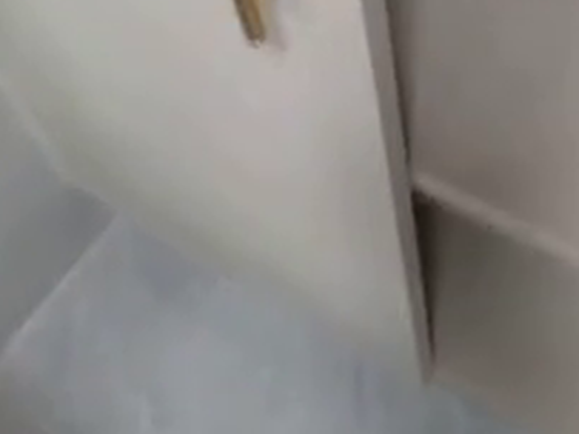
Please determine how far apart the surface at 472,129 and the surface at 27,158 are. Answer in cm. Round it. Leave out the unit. 50
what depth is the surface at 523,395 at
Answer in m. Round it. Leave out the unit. 0.77
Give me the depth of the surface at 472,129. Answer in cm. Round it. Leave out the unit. 55
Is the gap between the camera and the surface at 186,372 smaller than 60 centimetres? no
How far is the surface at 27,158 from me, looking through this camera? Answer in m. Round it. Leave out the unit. 0.89
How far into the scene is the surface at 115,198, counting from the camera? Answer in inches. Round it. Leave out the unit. 36
